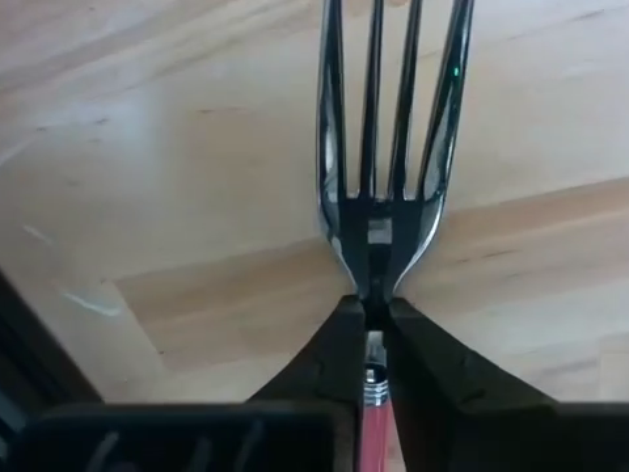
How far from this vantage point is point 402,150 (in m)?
0.088

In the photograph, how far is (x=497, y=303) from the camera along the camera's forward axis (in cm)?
10.6

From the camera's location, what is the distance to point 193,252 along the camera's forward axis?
107 mm

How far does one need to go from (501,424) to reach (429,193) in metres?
0.055

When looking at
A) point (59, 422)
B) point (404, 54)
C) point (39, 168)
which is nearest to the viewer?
point (59, 422)

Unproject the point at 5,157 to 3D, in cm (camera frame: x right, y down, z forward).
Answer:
(-6.9, -1.8, 9.8)

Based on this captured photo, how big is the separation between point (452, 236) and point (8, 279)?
0.377ft

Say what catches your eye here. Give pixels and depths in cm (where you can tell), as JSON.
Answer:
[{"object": "red handle", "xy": [374, 426]}, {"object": "red-handled fork", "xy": [378, 201], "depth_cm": 9.2}]

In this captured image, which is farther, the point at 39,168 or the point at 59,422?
the point at 39,168

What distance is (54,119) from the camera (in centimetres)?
9.2

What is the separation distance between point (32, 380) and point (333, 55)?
0.380 feet

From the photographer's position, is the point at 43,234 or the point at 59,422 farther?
the point at 43,234

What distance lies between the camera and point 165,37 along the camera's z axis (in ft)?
0.265

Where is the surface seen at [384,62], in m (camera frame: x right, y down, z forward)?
(0.013, -0.033, 0.080)

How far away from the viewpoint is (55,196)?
0.336 feet

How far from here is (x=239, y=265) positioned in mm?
108

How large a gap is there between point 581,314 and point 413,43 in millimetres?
80

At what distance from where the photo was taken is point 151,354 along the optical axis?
12.9cm
